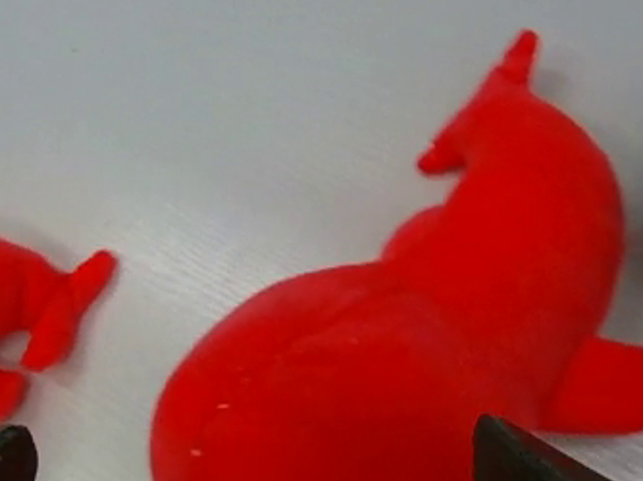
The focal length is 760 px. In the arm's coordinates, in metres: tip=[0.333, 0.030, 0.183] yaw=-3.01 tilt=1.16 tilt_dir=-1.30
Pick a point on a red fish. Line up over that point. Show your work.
Red fish: pixel (314, 422)
Spot straight below the gripper: (322, 467)
Offset right in the picture ≈ -0.002 m
Offset up in the picture ≈ 0.011 m
Picture right, in the arm's axes = (cos(yaw), sin(yaw)) = (cos(-3.01), sin(-3.01)) = (-0.991, -0.131)
Picture up, in the arm's axes = (-sin(yaw), cos(yaw)) = (0.131, -0.991)
Move = offset right · picture right + offset up · picture up = -0.002 · (-0.991, -0.131) + 0.011 · (0.131, -0.991) = (0.003, -0.011) m
Target = tip + move = (0.333, 0.030) + (0.003, -0.011) = (0.336, 0.019) m
Distance to move = √(0.003² + (-0.011)²) = 0.011 m
Lined up to begin with (within 0.02 m)? 0.011 < 0.02, so yes
